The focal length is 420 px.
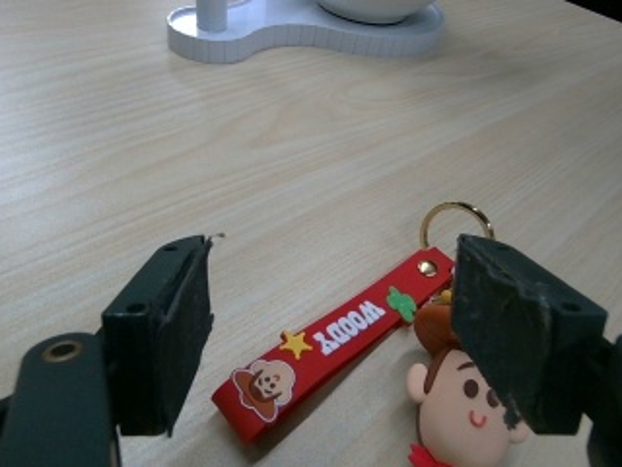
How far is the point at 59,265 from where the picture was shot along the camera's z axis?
149 millimetres

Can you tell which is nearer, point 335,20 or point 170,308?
point 170,308

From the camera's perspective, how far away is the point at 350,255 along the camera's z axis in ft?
0.579

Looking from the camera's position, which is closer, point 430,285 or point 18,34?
point 430,285

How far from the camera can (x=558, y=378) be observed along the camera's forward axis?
6.9 cm

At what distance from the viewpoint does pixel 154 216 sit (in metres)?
0.173

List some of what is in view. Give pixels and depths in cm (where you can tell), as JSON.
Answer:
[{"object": "gold ring", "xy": [453, 222]}, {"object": "red strap keychain", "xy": [333, 337], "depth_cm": 13.7}]

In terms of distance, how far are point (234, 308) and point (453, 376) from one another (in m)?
0.075

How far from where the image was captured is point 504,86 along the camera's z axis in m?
0.321

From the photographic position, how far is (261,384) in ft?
0.387

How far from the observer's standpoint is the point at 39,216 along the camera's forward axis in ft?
0.534

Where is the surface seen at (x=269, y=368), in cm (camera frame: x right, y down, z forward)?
(-1.2, 3.9, 12.2)

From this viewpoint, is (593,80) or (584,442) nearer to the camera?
(584,442)

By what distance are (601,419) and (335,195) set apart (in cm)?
14.8

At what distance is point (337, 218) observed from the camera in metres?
0.191

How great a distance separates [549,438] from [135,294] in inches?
4.96

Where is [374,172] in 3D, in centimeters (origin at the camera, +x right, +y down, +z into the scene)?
(3.2, -3.2, 21.9)

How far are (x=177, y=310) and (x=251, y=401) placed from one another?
0.175 feet
